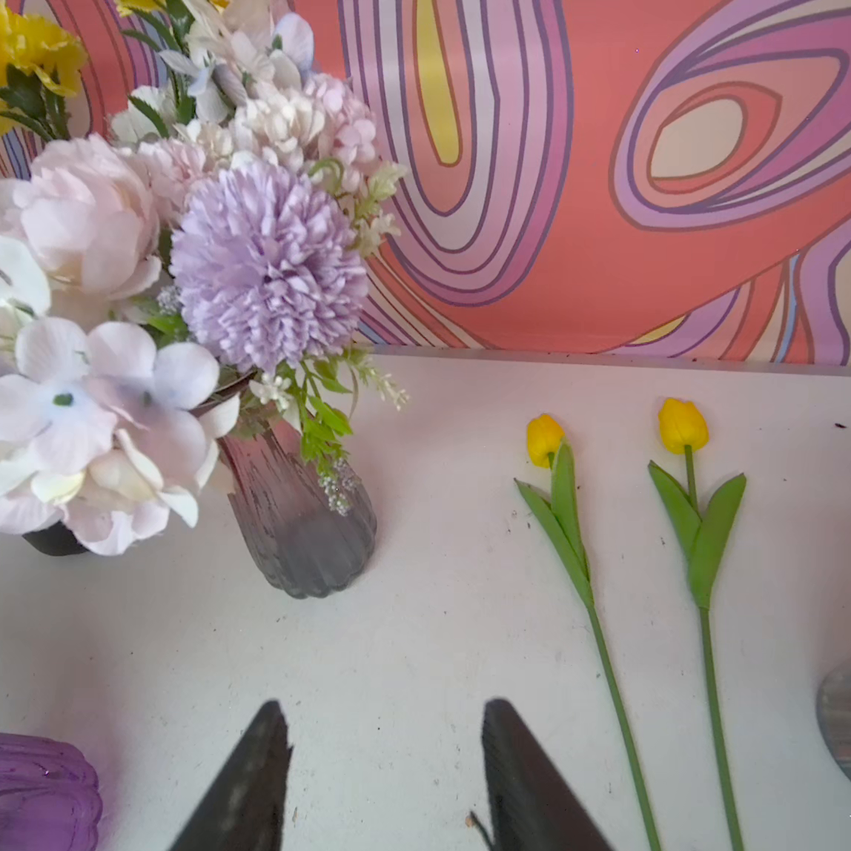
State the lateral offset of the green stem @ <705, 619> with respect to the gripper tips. 21.8 cm right
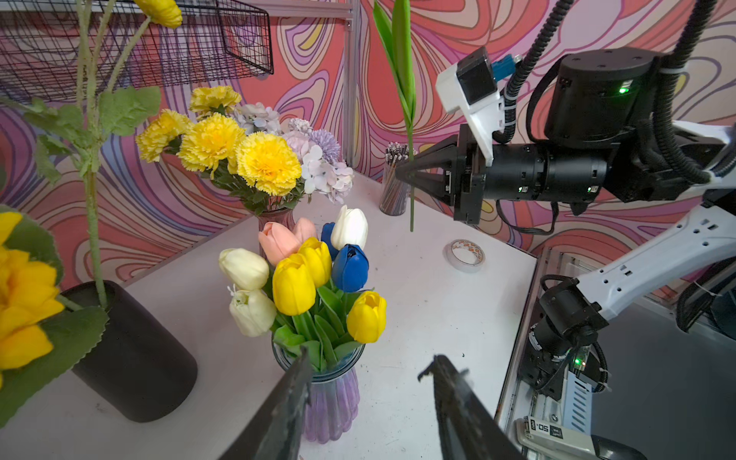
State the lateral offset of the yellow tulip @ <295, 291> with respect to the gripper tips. 5.7 cm left
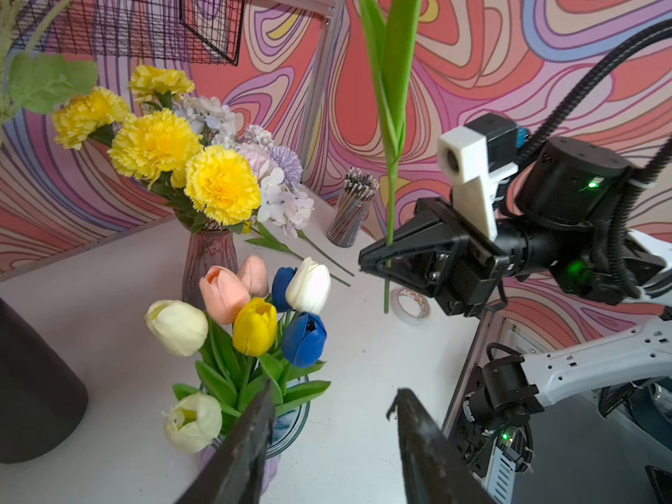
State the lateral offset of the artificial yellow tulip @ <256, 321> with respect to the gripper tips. 5.4 cm left
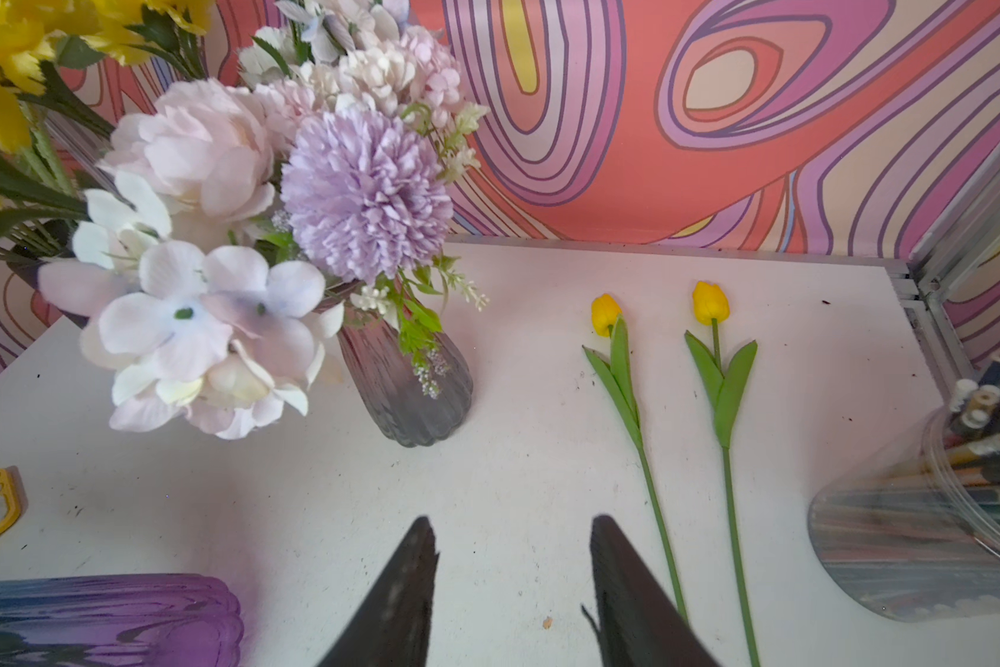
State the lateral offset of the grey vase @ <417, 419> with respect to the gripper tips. 8.6 cm left
